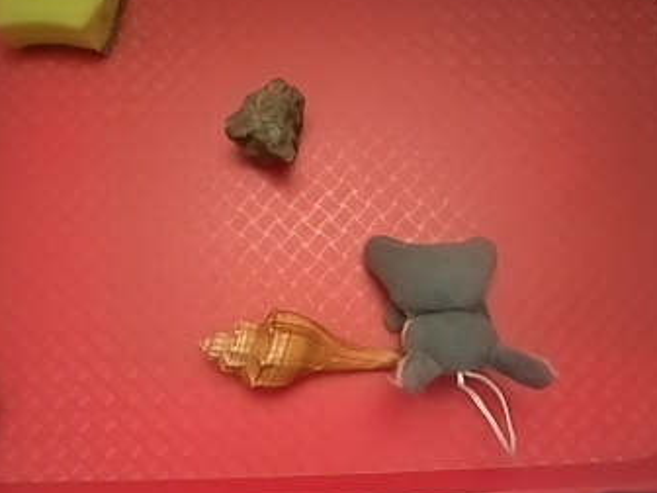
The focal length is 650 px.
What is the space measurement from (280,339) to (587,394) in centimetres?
14.4

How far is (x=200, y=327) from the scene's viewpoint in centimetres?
29.7

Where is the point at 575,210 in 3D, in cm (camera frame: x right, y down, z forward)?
(11.8, -1.7, 31.4)

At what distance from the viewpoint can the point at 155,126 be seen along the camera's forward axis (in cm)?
31.7

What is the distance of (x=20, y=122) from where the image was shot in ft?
1.033

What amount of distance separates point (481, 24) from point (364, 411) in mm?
198

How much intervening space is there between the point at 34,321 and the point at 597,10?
0.316m

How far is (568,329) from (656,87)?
0.131 m

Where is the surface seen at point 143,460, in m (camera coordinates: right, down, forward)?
(-0.085, 0.097, 0.283)

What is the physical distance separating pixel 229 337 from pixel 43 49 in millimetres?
175

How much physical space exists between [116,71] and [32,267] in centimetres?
10.5

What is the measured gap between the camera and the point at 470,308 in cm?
28.6

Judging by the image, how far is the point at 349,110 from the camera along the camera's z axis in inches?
12.62

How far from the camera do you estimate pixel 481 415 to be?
0.957 feet

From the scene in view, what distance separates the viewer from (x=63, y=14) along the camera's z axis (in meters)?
0.307

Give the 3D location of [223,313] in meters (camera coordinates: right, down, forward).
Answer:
(-0.049, 0.031, 0.299)

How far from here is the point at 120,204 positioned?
0.308 metres

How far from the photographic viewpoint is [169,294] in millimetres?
300
